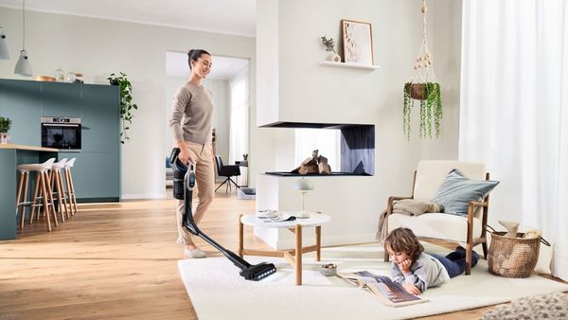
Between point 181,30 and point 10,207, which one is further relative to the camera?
point 181,30

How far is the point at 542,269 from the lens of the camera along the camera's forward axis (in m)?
2.76

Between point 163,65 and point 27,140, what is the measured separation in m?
2.54

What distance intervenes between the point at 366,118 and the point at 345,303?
6.80 feet

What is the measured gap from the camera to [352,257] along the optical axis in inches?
123

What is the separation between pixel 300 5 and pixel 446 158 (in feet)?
6.86

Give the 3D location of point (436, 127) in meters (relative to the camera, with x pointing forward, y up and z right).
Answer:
(3.73, 0.31, 1.47)

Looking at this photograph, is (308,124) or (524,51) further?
(308,124)

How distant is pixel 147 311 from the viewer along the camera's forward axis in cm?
202

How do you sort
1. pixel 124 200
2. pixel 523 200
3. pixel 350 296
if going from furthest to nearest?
pixel 124 200
pixel 523 200
pixel 350 296

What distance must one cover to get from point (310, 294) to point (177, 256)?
4.42 feet

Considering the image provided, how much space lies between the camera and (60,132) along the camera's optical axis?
617 centimetres

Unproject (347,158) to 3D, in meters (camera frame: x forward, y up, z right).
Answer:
(4.19, 0.02, 0.69)

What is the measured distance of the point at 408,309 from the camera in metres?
2.03

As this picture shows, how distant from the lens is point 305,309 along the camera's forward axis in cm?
203

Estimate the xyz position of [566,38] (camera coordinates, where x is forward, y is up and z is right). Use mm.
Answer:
(2652, 830, 1929)

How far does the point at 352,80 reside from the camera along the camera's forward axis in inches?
145

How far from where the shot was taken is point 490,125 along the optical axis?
133 inches

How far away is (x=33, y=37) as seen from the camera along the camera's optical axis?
645 centimetres

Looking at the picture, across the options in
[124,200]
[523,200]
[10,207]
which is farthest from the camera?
[124,200]

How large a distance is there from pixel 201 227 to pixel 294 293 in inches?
90.3

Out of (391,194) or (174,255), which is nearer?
(174,255)

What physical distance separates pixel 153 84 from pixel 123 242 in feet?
14.0
